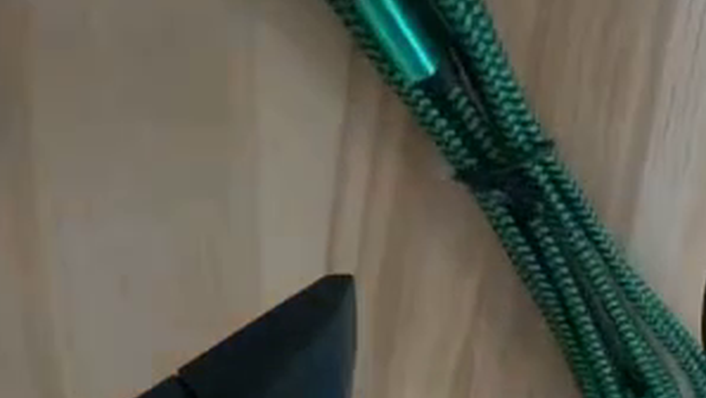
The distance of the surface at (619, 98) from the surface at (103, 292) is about 10.7 cm.
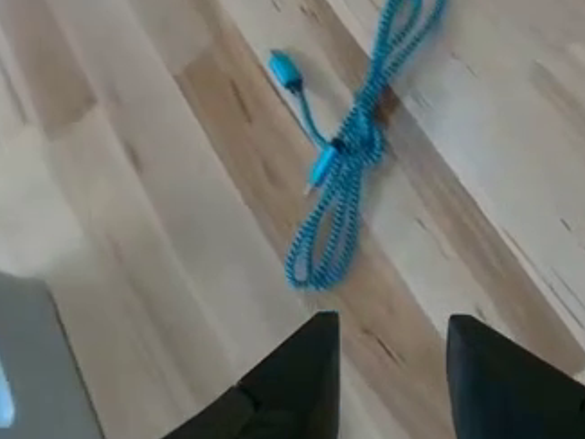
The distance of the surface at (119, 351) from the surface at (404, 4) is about 21.9 cm.
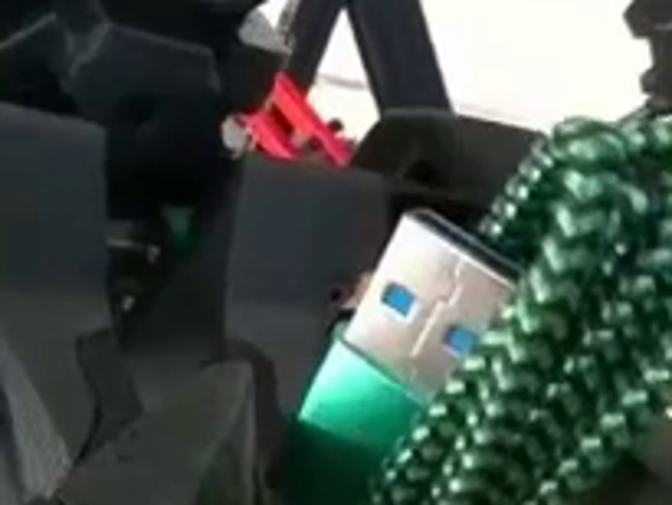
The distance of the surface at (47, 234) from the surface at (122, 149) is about 3.8 cm.
